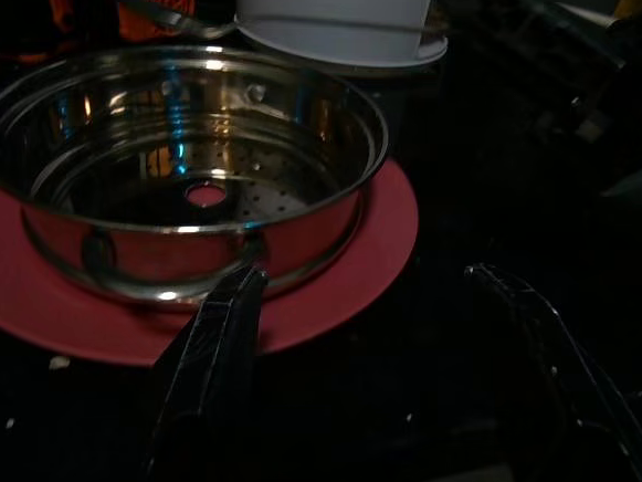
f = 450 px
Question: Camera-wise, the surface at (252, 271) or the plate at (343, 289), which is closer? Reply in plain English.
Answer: Of the surface at (252, 271) and the plate at (343, 289), the one in front from the camera's view is the surface at (252, 271).

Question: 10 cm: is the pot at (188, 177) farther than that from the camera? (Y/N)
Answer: Y

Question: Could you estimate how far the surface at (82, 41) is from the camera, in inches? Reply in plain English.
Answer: Looking through the camera, the surface at (82, 41) is about 15.6 in away.

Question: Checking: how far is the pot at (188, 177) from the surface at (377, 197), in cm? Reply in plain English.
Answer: The segment joining the pot at (188, 177) and the surface at (377, 197) has a length of 10.0 cm.

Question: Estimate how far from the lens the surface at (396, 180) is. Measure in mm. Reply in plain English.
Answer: The camera sees the surface at (396, 180) at a depth of 241 mm.

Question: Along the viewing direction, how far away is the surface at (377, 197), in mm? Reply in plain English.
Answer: From the lens, the surface at (377, 197) is about 232 mm away.

